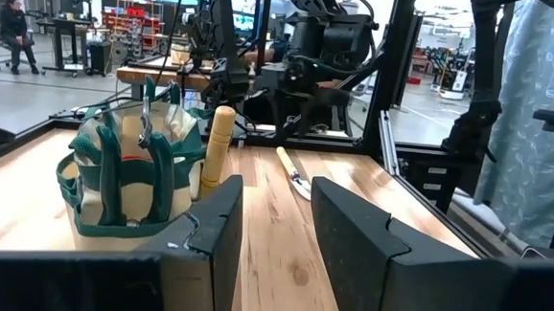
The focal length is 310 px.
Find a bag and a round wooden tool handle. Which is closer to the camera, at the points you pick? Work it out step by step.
Bag: pixel (128, 185), depth ≈ 22.4 cm
Round wooden tool handle: pixel (290, 168), depth ≈ 58.9 cm
Depths: 22.4 < 58.9
Closer to the camera: bag
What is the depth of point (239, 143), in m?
0.706
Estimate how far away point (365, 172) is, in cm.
63.9
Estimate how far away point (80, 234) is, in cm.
21.8
